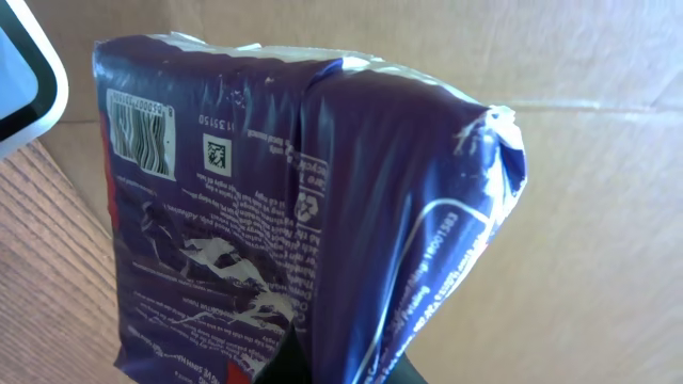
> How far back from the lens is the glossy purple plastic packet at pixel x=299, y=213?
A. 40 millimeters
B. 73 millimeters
B
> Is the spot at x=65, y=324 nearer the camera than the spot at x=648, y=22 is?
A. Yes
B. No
B
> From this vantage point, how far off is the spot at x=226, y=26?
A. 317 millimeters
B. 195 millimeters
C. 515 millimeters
B
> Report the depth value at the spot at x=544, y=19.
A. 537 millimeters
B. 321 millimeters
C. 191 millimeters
C
